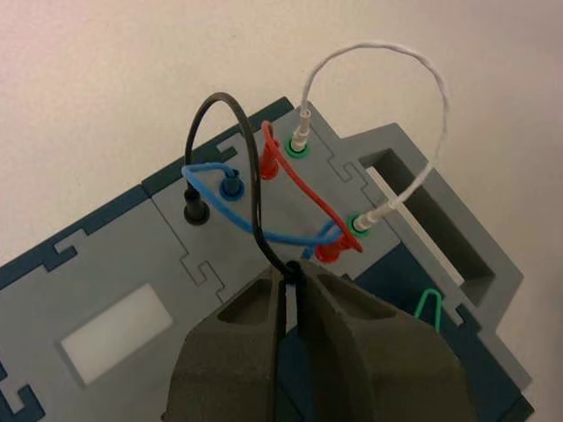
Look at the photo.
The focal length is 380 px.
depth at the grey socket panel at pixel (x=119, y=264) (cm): 18.7
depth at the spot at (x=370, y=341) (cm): 7.8
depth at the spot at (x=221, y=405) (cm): 6.8
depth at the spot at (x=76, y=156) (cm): 28.2
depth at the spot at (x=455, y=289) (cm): 21.2
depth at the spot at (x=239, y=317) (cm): 9.1
